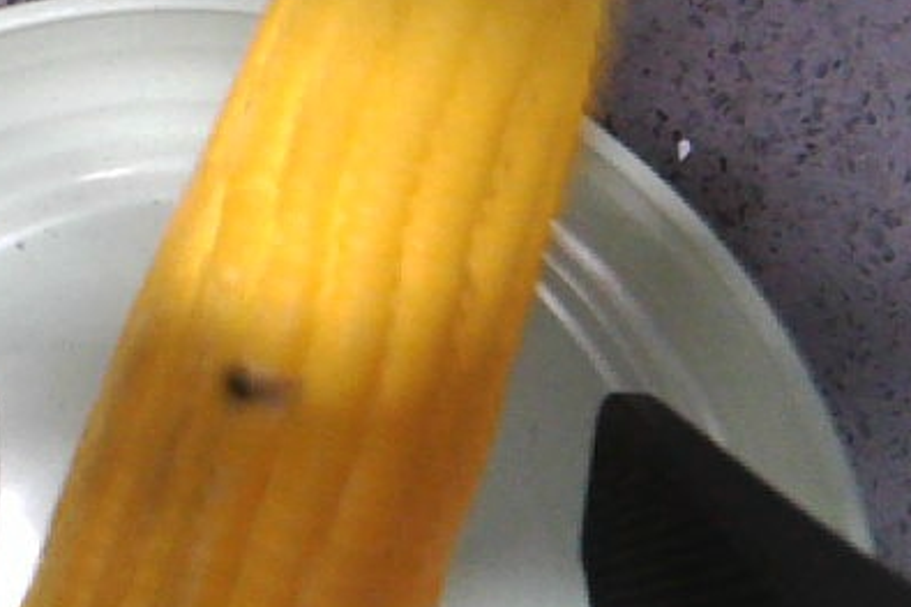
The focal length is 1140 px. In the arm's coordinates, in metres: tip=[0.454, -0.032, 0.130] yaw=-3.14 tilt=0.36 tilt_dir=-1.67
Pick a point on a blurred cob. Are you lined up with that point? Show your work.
Blurred cob: at (372, 319)
Where the gripper would land: (297, 441)
Gap right in the picture ≈ 0.008 m
Gap up in the picture ≈ 0.014 m
Picture right, in the arm's axes = (cos(yaw), sin(yaw)) = (cos(-3.14), sin(-3.14)) = (-1.000, -0.002)
Picture up, in the arm's axes = (-sin(yaw), cos(yaw)) = (0.002, -1.000)
Move = gap right × picture right + gap up × picture up = 0.008 × (-1.000, -0.002) + 0.014 × (0.002, -1.000) = (-0.008, -0.014) m
New position = tip + move = (0.454, -0.032) + (-0.008, -0.014) = (0.446, -0.046) m
Length of the move = √((-0.008)² + (-0.014)²) = 0.016 m
Lined up (within 0.02 m)? 0.016 < 0.02, so yes
